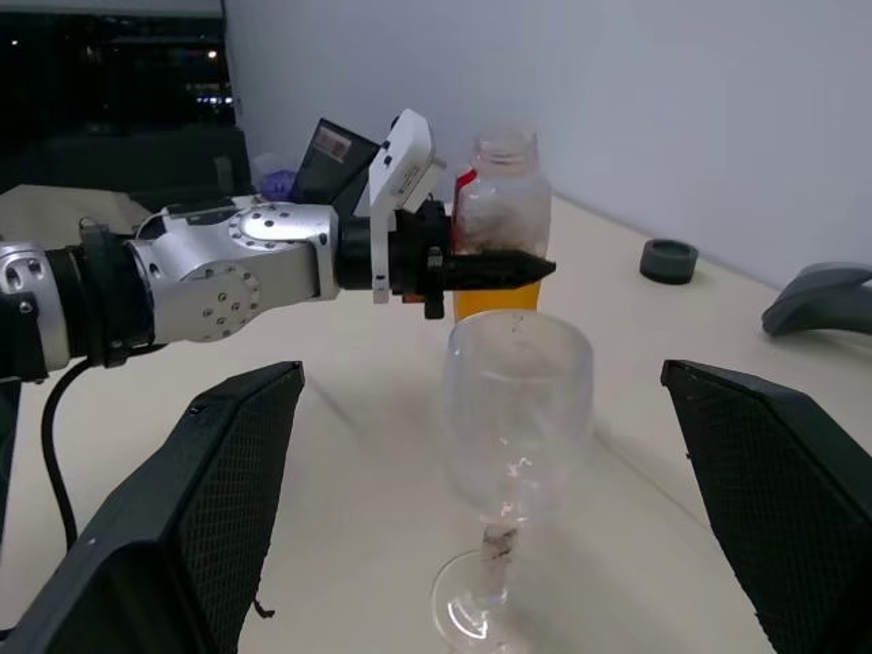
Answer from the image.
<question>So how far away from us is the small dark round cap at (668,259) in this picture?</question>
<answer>63.8cm</answer>
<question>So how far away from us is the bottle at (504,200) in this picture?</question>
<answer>31.8cm</answer>
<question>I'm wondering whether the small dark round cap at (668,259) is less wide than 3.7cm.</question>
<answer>no</answer>
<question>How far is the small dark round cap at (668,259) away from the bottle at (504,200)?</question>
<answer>40.1cm</answer>
